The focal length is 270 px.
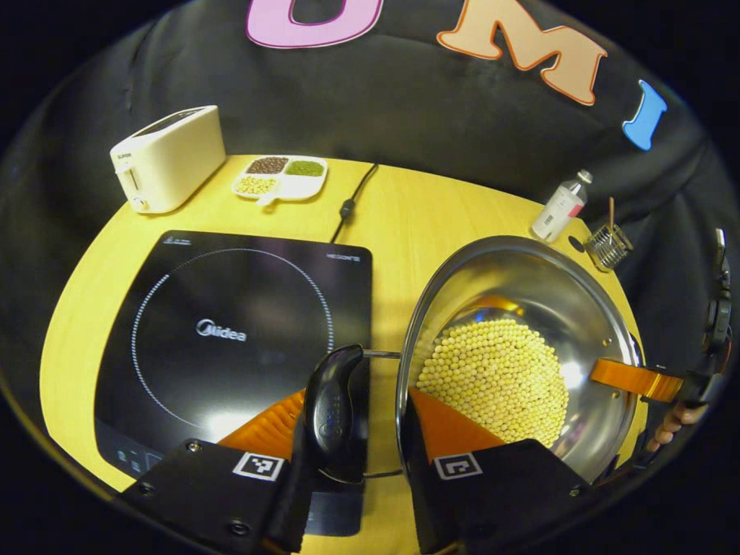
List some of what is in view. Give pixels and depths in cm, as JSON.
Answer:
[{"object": "pot", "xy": [519, 350], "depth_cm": 19.4}]

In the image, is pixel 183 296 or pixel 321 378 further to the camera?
pixel 183 296

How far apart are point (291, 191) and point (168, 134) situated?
0.758ft

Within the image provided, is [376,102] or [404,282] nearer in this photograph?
[404,282]

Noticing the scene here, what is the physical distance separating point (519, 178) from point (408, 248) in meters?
0.36

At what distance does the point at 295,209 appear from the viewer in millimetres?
364

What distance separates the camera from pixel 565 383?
0.587 feet

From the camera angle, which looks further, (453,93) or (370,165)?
(370,165)

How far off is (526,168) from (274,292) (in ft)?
1.80

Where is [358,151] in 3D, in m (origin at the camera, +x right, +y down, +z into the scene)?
(-0.020, -0.283, 0.460)

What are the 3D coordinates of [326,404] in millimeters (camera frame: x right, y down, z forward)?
(-17, 57, 91)

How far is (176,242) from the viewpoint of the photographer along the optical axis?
0.23 m

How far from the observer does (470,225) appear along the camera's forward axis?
1.330 ft

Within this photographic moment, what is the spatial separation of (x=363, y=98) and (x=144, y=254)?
0.45 meters

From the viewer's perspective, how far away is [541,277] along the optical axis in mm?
187

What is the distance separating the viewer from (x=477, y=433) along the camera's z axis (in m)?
0.08

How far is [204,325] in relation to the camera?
18.7cm

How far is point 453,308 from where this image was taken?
7.37 inches
